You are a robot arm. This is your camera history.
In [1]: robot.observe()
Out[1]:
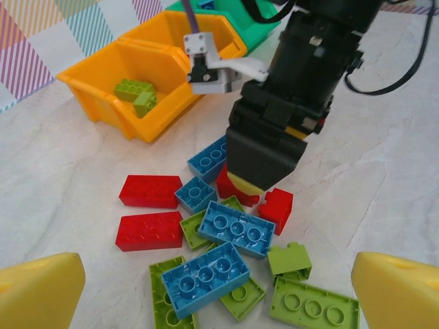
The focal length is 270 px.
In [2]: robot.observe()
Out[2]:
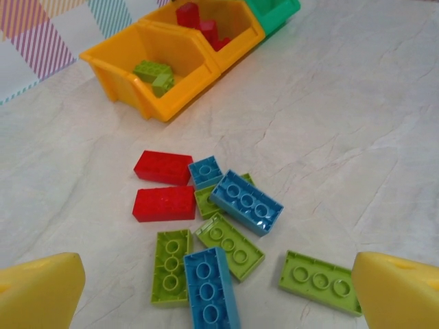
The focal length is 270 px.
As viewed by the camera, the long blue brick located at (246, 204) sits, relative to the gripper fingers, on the right.
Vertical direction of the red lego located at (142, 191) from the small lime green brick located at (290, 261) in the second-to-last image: up
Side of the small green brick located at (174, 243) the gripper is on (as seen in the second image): right
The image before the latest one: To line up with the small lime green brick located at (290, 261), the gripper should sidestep right.
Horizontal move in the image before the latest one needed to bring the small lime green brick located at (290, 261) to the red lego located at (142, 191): left.
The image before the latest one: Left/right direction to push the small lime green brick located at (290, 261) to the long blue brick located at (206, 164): left.
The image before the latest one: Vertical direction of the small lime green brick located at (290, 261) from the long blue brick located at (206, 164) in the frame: down
